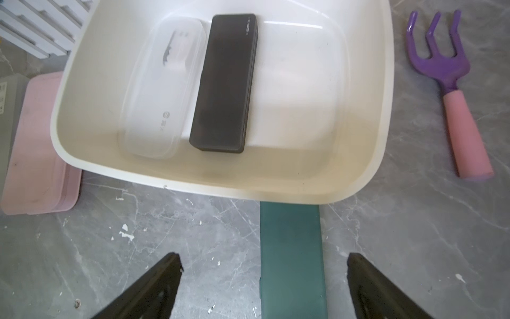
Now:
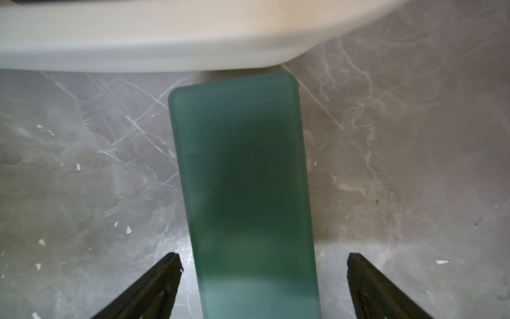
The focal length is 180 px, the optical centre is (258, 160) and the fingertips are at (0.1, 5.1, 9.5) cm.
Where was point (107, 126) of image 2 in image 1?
[220, 203]
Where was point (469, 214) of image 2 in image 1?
[422, 283]
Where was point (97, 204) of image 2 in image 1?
[205, 245]
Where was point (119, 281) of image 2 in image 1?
[206, 297]
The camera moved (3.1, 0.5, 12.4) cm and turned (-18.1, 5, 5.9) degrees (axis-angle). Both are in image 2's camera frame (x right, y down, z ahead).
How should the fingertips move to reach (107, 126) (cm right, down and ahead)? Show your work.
In image 1: (220, 203)
Lens distortion: small
Without the rotation = (220, 203) rotated by (18.1, -5, -5.9) degrees = (206, 150)
Shift in x = 206 - 107 = 99 px
Pixels from centre = 206 - 258 = -52 px
Depth = (focal length * move right - pixels from centre * move ahead) / shift = (180 * 3.1 - (-52) * 12.4) / 99 = (558 - (-644.8)) / 99 = 1202.8 / 99 = 12.1 cm
Right of the camera: about -10.2 cm
Down from the camera: about -2.1 cm
Offset = (right, down, depth) - fingertips = (-10.2, -2.1, 12.1) - (0.1, 5.1, 9.5) = (-10.3, -7.2, 2.6) cm
Would closing now pinch that exact spot? no
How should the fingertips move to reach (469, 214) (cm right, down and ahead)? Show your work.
In image 1: (422, 283)
Lens distortion: small
Without the rotation = (422, 283) rotated by (18.1, -5, -5.9) degrees = (385, 195)
Shift in x = 385 - 469 = -84 px
Pixels from centre = 385 - 258 = 127 px
Depth = (focal length * move right - pixels from centre * move ahead) / shift = (180 * 3.1 - 127 * 12.4) / (-84) = (558 - 1574.8) / (-84) = -1016.8 / (-84) = 12.1 cm
Right of the camera: about 14.2 cm
Down from the camera: about 3.4 cm
Offset = (right, down, depth) - fingertips = (14.2, 3.4, 12.1) - (0.1, 5.1, 9.5) = (14.1, -1.7, 2.6) cm
Would closing now pinch that exact spot? no
